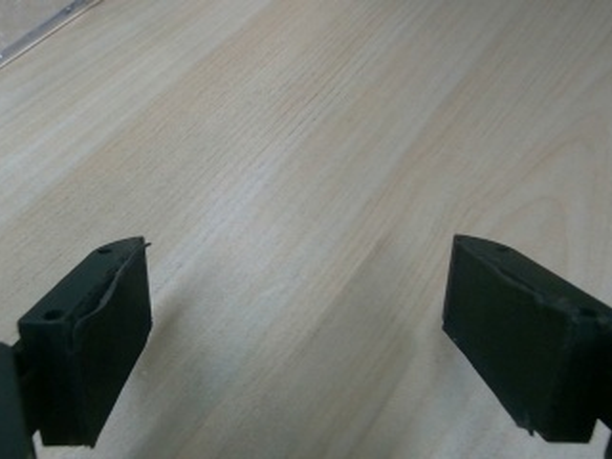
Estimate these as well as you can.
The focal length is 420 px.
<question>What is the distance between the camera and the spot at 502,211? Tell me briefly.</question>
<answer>I'd estimate 146 millimetres.</answer>
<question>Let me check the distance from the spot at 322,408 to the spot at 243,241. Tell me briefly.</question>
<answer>Approximately 52 millimetres.</answer>
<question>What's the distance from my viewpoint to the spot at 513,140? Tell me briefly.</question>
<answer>I'd estimate 162 millimetres.</answer>
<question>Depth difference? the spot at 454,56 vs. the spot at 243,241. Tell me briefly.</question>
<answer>53 millimetres more distance.</answer>
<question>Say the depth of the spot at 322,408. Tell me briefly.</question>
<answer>Around 109 millimetres.</answer>
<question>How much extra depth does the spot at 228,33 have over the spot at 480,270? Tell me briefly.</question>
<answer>Looks like 86 millimetres.</answer>
